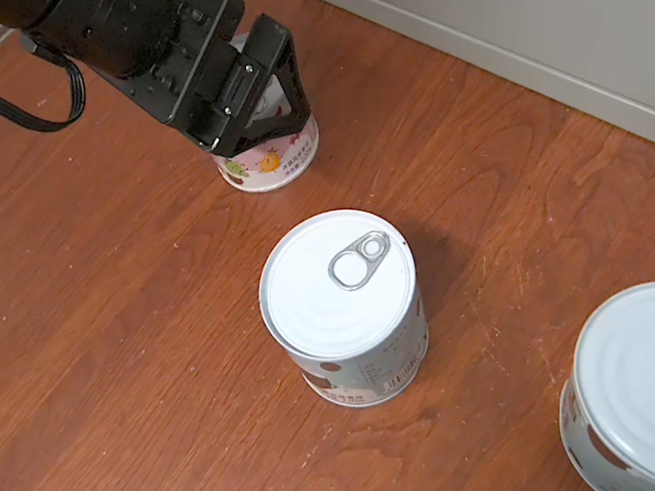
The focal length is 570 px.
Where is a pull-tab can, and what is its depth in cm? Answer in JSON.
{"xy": [343, 309], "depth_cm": 26.1}
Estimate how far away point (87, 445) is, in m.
0.333
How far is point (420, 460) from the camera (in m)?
0.279
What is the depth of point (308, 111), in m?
0.340
